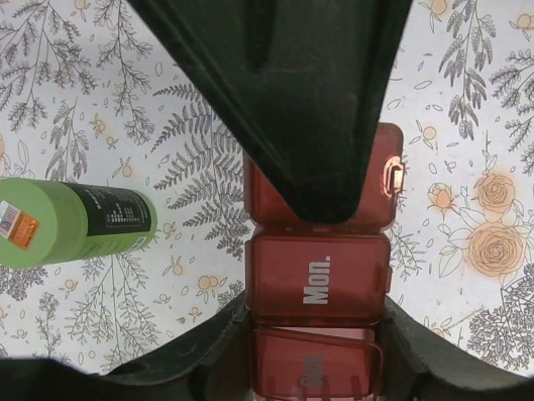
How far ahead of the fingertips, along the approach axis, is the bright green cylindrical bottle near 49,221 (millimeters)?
Moving straight along its axis, the tool tip reaches the level of the bright green cylindrical bottle near 49,221 after 62 mm.

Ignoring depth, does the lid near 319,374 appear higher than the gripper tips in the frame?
No.

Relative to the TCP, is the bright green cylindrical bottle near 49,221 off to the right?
No.

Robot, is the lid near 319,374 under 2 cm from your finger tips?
No.

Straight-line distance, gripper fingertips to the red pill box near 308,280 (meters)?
From the end effector fingertips to the red pill box near 308,280 it is 0.042 m.

